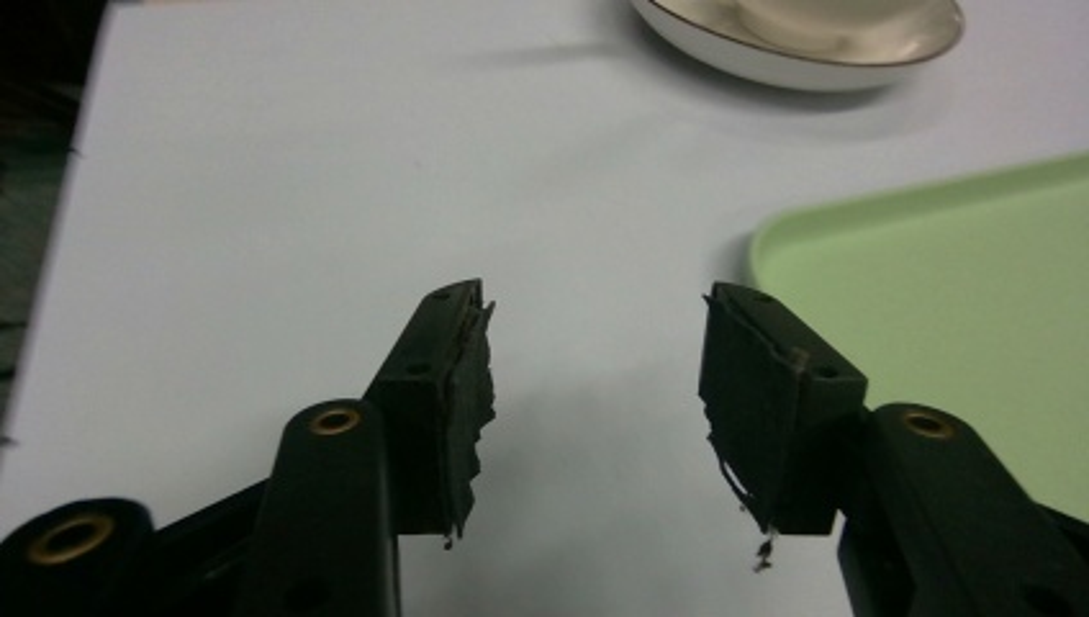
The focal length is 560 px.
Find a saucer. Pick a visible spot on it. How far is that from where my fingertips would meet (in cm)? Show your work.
Where the fingertips would meet: pixel (592, 345), depth ≈ 11.4 cm
Saucer: pixel (846, 68), depth ≈ 24.5 cm
Ahead = object depth - fingertip depth = 24.5 - 11.4 = 13.1 cm
Right of the fingertips ≈ 12.4 cm
Down from the fingertips ≈ -11.4 cm
Total distance = sqrt(ahead^2 + right^2 + down^2) = sqrt(13.1^2 + 12.4^2 + (-11.4)^2) = 21.3 cm
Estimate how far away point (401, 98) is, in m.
0.257
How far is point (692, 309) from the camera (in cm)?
19.4
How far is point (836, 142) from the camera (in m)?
0.264
